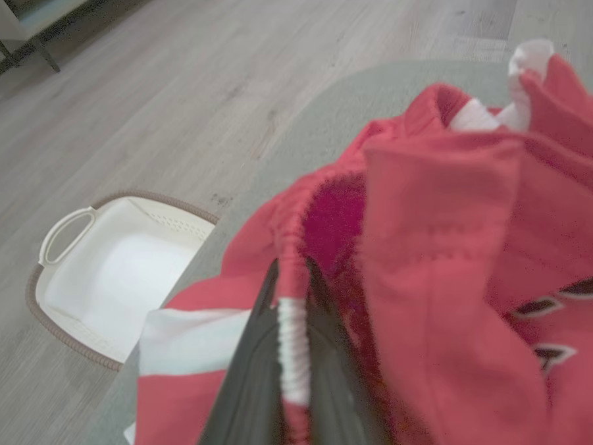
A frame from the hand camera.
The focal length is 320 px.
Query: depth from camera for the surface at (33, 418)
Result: 50.4 centimeters or so.
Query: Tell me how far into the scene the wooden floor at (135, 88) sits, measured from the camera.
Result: Looks like 112.9 centimeters.
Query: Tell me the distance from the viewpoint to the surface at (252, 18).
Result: 126.9 centimeters from the camera.
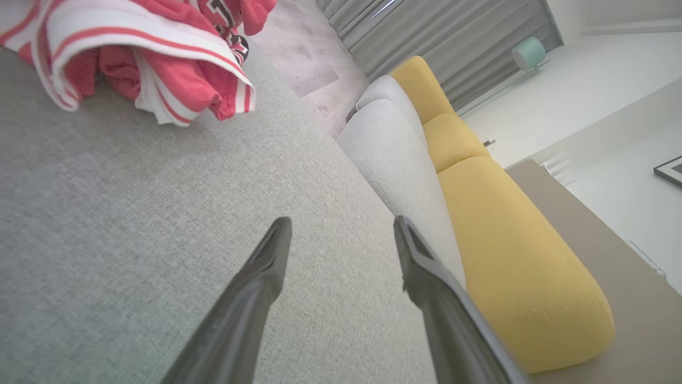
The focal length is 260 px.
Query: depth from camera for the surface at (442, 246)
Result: 75.1 centimeters or so.
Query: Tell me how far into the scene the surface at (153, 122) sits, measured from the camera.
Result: Looks like 16.3 centimeters.
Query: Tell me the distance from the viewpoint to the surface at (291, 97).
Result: 35.6 centimeters from the camera.
